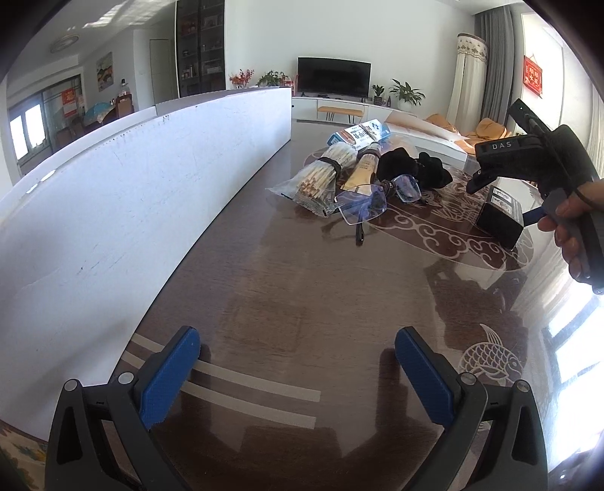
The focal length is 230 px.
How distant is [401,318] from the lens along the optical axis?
126 mm

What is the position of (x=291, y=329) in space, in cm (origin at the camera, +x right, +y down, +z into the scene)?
(-0.3, 3.6, 12.3)

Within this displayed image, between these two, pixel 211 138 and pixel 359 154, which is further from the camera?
pixel 359 154

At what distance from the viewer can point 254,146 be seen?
24.7 centimetres

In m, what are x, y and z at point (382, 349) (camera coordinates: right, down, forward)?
(0.046, 0.047, 0.113)

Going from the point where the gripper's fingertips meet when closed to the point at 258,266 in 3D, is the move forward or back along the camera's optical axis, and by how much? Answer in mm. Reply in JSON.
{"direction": "forward", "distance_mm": 26}

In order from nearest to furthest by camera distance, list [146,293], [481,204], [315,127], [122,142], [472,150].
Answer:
[122,142], [146,293], [481,204], [315,127], [472,150]

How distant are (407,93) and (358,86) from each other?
59.5cm

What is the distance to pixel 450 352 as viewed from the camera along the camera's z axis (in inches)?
4.22

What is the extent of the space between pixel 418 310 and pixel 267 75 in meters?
3.28

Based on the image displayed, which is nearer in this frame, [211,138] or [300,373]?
[300,373]

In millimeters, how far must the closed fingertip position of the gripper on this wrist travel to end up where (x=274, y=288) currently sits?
26

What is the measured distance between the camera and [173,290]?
0.14 m

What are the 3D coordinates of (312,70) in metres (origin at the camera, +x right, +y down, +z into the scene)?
(0.200, -2.354, 2.132)

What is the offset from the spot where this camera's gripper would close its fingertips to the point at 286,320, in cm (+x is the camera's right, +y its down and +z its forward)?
(-0.5, -0.2, -0.4)

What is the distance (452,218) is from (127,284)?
0.29 metres

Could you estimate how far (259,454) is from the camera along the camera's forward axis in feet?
0.25

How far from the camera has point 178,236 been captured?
15.1cm

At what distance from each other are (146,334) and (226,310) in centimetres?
5.4

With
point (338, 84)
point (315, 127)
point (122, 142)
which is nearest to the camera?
point (122, 142)

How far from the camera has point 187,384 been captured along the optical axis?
0.317 ft

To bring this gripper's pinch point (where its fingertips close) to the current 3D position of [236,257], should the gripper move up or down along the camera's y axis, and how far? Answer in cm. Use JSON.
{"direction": "up", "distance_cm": 3.9}

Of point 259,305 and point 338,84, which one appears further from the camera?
point 338,84

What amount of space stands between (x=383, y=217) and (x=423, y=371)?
153 millimetres

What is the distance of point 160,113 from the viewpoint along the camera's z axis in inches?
14.36

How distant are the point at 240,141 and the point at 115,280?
0.18 meters

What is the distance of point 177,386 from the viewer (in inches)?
3.09
